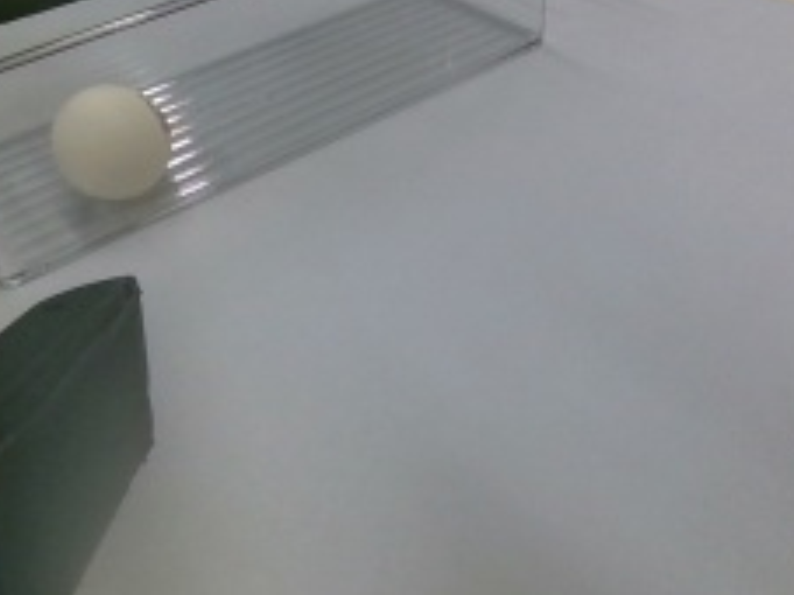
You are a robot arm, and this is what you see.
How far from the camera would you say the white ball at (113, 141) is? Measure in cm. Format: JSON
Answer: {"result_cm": 25.0}
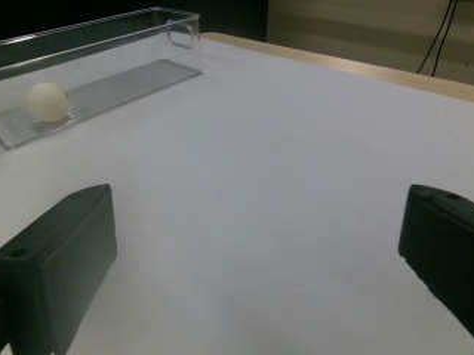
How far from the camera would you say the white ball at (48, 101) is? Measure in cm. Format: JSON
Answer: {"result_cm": 31.2}
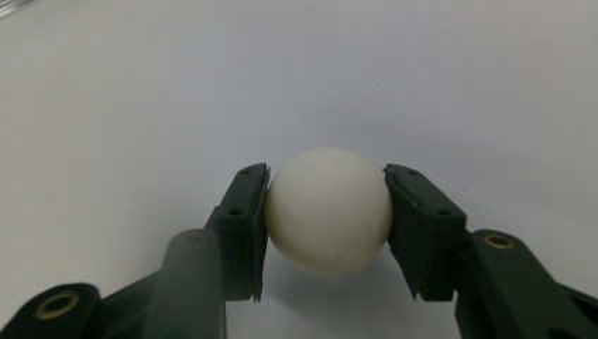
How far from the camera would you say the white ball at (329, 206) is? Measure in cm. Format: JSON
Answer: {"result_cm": 7.7}
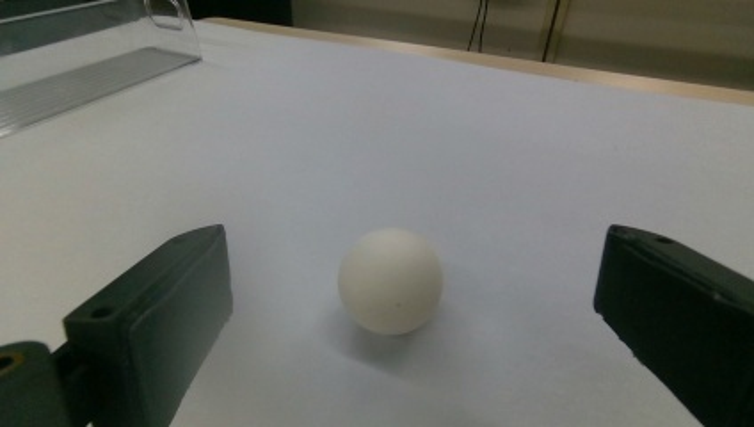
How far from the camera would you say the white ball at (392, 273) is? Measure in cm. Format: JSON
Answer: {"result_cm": 13.6}
